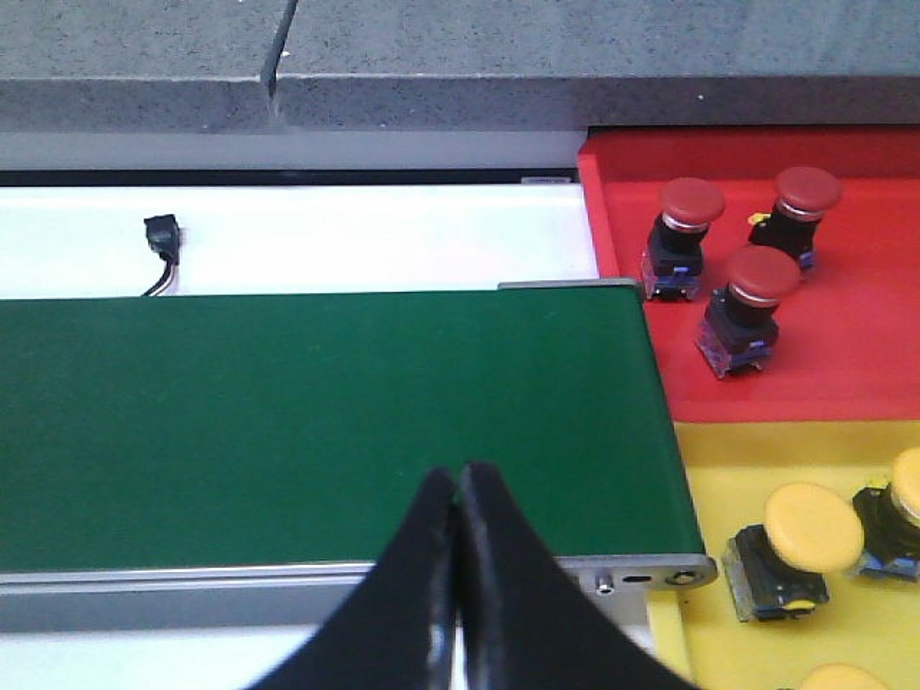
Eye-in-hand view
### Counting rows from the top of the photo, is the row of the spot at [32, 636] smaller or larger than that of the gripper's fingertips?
Larger.

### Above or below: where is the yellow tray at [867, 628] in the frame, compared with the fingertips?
Below.

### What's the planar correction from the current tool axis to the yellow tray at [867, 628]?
Right: 0.187 meters, down: 0.176 meters.

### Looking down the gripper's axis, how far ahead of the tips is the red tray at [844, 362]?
0.298 meters.

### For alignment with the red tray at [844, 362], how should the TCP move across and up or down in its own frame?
Right: 0.228 meters, down: 0.099 meters.

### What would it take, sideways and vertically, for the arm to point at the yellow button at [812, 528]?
Right: 0.138 meters, down: 0.104 meters.

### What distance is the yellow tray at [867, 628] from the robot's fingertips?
0.305 meters.

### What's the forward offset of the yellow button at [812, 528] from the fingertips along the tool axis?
0.142 meters.

